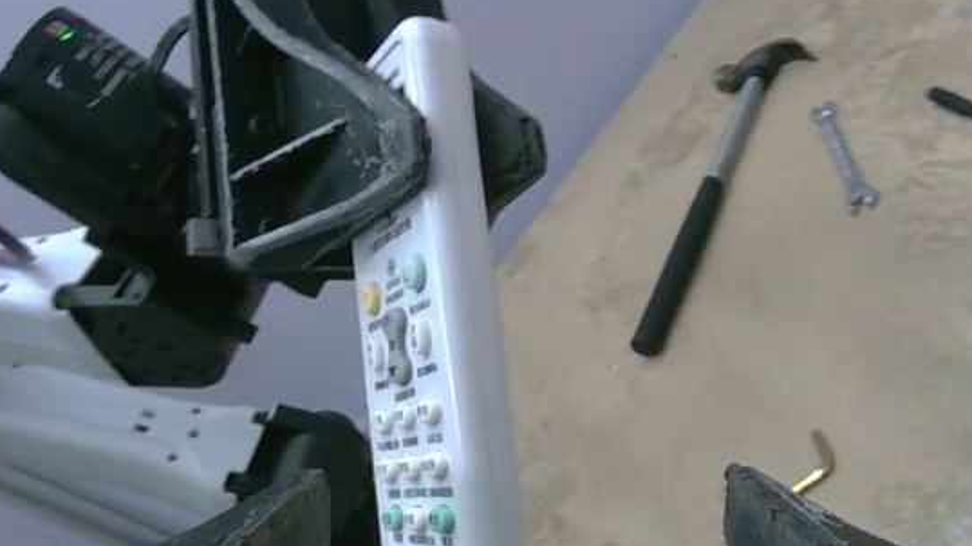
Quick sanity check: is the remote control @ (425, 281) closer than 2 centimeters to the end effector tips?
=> nope
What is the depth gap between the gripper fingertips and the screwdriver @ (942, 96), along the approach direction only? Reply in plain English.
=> About 27.2 centimeters.
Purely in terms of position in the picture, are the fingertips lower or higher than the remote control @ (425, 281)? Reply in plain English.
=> The fingertips are lower in the picture.
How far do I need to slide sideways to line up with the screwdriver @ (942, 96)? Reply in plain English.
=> Roughly 20.5 centimeters to the right.
